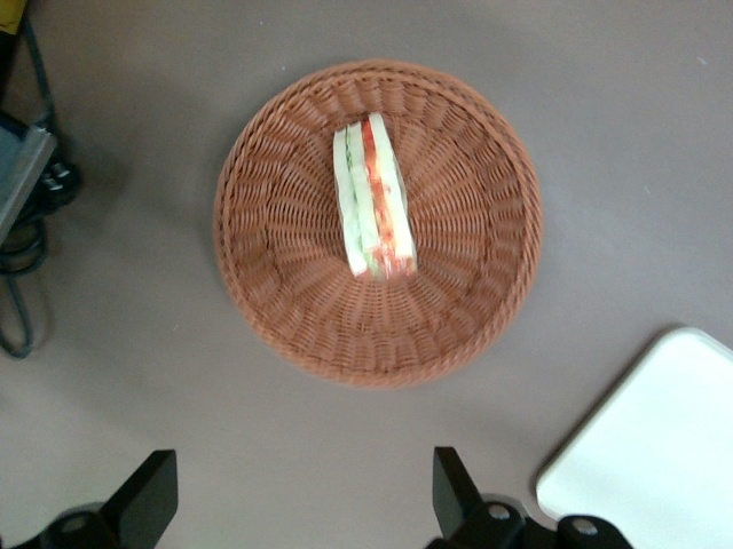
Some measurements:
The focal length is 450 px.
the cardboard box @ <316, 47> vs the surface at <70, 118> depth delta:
Can't see any cardboard box.
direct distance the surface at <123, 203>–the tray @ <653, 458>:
64.0 centimetres.
